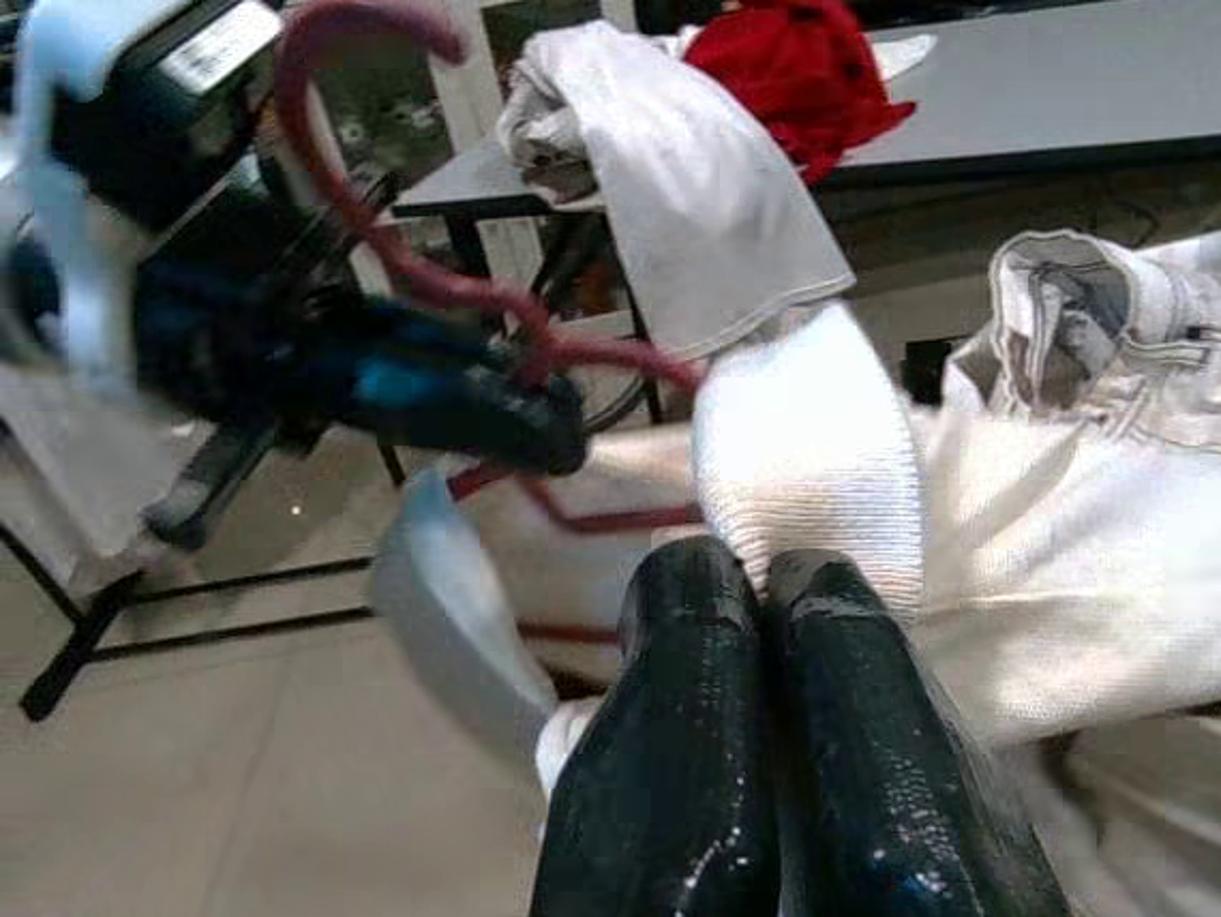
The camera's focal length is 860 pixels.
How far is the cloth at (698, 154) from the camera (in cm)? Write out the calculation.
Actual span ~ 17.2 cm
Edge pixels: (611, 223), (748, 116)
Span in the image = sqrt((748 - 611)**2 + (223 - 116)**2) = 174 px
Distance = focal length * actual span / span in the image = 860 * 17.2 / 174 = 85.0 cm
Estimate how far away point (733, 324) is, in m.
0.910
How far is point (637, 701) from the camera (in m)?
0.065
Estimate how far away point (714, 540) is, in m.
0.092
